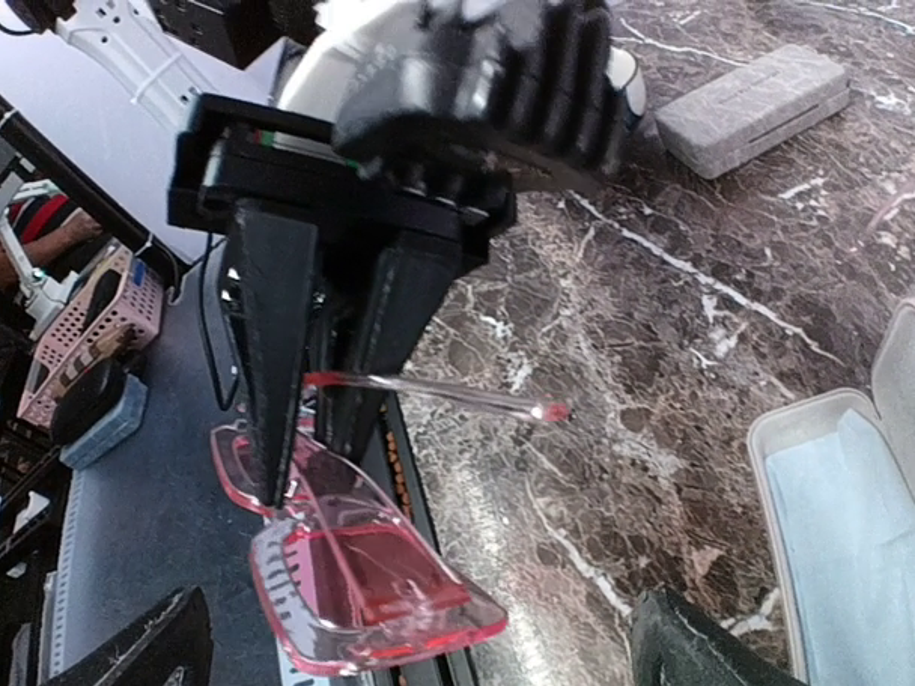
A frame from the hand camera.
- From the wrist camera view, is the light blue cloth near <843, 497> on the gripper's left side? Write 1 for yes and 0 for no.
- 0
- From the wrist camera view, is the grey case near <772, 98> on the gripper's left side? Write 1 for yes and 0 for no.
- 0
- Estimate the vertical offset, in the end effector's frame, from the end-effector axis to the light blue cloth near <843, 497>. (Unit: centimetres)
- 4.4 centimetres down
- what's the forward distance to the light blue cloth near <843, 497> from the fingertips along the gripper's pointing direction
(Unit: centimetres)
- 7.0 centimetres
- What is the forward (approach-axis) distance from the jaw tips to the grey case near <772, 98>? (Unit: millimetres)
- 266 millimetres
